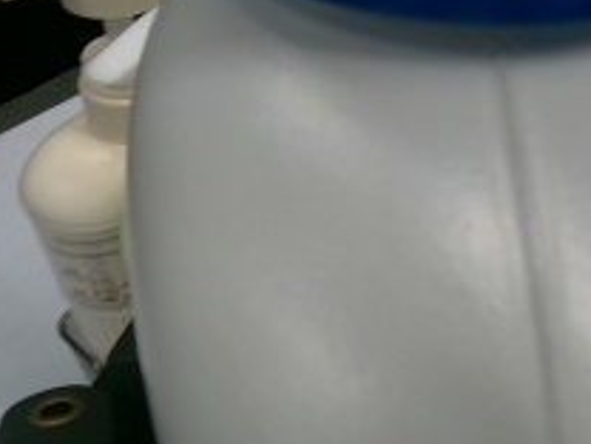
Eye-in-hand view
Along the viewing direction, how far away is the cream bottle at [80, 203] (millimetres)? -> 225mm
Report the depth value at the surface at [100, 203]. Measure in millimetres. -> 225mm
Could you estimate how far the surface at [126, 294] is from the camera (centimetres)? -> 25.4cm
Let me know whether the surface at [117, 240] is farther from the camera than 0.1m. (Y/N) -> Y
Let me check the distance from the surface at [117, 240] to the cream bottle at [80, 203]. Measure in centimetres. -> 1.9cm
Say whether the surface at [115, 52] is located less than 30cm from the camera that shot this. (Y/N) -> Y
